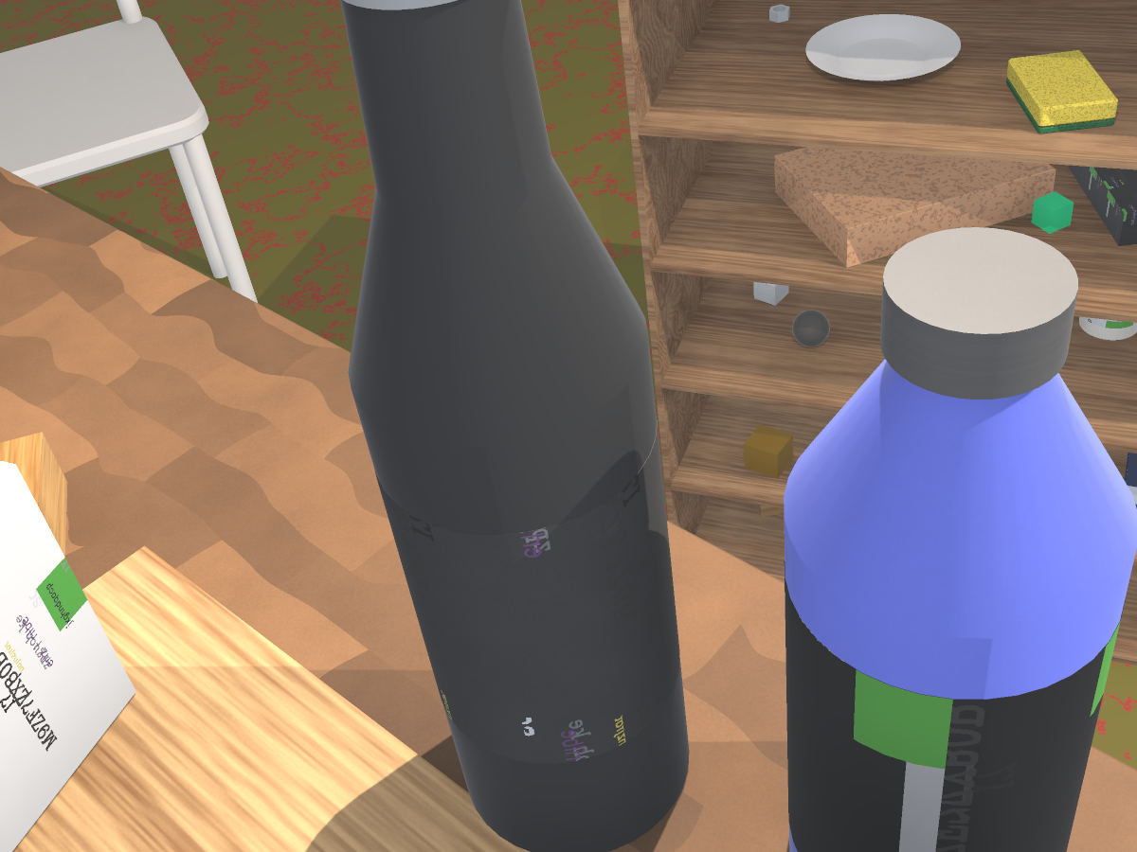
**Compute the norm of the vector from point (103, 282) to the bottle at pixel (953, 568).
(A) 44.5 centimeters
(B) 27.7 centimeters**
(A) 44.5 centimeters

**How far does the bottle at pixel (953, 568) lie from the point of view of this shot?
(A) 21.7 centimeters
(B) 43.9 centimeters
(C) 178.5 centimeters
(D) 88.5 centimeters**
(A) 21.7 centimeters

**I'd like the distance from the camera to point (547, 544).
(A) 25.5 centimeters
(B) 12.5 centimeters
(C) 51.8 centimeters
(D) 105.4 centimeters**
(A) 25.5 centimeters

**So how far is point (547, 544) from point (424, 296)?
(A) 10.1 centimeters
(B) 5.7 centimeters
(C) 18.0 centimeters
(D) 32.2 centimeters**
(B) 5.7 centimeters

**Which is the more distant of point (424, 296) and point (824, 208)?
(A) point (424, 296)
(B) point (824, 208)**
(B) point (824, 208)

